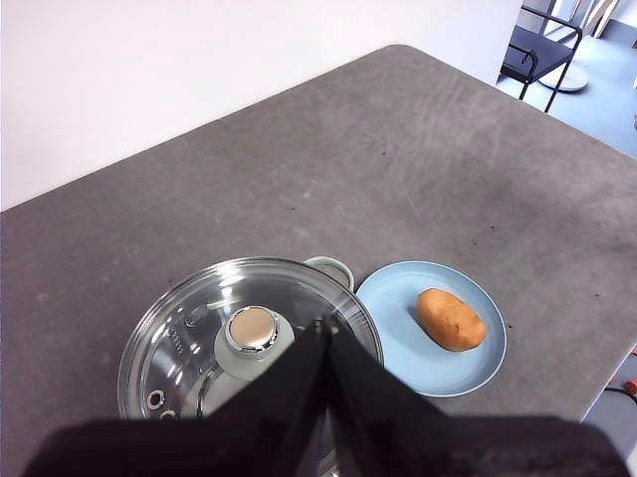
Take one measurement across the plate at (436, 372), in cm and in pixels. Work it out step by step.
Physical span ≈ 19.5 cm
Opposite edges: (412, 261), (463, 393)
Span in the image = √((463 - 412)² + (393 - 261)²) = 142 px
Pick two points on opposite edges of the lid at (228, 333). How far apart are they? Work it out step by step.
Physical span ≈ 23.4 cm
Opposite edges: (120, 367), (353, 296)
Span in the image = √((353 - 120)² + (367 - 296)²) = 244 px
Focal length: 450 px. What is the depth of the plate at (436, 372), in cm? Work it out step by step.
Depth = focal length · physical span / span in the image = 450 · 19.5 / 142 = 61.8 cm
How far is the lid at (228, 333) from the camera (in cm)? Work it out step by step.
Depth = focal length · physical span / span in the image = 450 · 23.4 / 244 = 43.2 cm
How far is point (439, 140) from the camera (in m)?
0.897
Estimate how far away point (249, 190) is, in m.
0.781
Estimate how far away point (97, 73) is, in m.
0.701
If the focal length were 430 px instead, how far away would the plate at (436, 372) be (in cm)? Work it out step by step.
Depth = focal length · physical span / span in the image = 430 · 19.5 / 142 = 59.0 cm
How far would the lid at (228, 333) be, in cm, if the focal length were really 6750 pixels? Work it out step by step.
Depth = focal length · physical span / span in the image = 6750 · 23.4 / 244 = 647.3 cm
